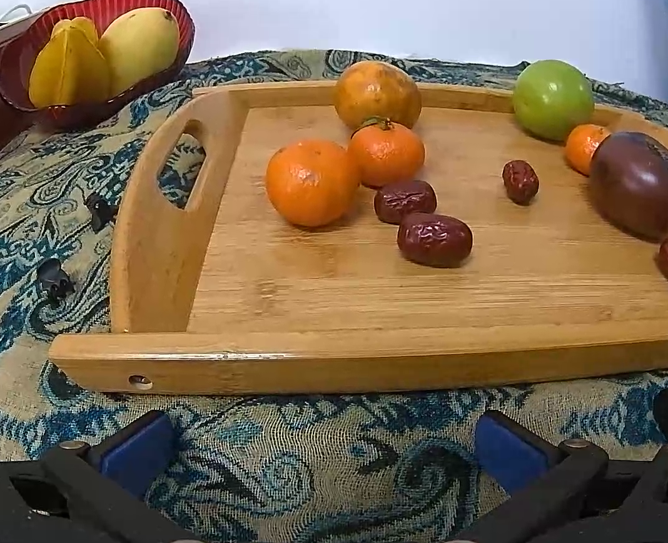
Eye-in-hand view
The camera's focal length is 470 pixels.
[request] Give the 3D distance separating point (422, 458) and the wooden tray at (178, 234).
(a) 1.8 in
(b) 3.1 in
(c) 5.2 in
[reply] c
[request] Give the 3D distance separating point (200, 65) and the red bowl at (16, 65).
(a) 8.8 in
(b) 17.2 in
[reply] a
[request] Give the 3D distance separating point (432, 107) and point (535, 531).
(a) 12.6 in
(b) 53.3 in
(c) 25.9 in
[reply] a
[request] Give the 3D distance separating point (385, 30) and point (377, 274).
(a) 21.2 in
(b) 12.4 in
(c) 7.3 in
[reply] a
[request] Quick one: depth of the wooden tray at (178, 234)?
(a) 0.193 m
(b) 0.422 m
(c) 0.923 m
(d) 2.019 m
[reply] a
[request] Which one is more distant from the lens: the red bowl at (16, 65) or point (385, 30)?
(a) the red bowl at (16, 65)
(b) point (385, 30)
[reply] b
